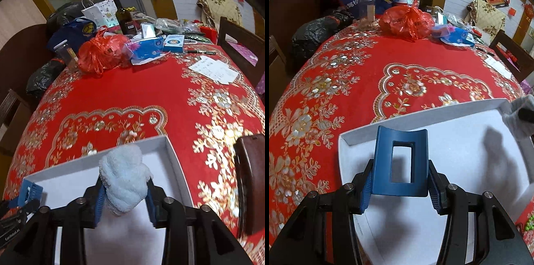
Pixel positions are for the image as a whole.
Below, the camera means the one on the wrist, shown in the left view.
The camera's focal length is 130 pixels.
<question>What distance is there between the point at (99, 203) and the tablecloth at (141, 91)? No need to be exact. Write numbers in words.</question>
<answer>twenty-seven centimetres</answer>
<question>The point at (99, 203) is how far from the camera? No need to be exact. Write numbers in words.</question>
<answer>seven centimetres</answer>
<question>depth of the tablecloth at (141, 91)
No need to be exact. Write numbers in words.</question>
<answer>twenty-nine centimetres</answer>
<question>Please report the distance between the lens and the point at (171, 167). No need to be exact. Write numbers in words.</question>
<answer>eighteen centimetres</answer>
<question>I need to know: is the point at (150, 118) over 30 centimetres from the camera?</question>
<answer>no</answer>
<question>Need depth of the point at (201, 196) from the camera. No need to be exact. Write numbers in words.</question>
<answer>fourteen centimetres</answer>
<question>Is the point at (93, 51) located more distant from the camera compared to the point at (135, 142)?</question>
<answer>yes</answer>
<question>Please tell me the depth of the point at (63, 205) as seen from the camera. No need to be exact. Write numbers in words.</question>
<answer>eighteen centimetres</answer>
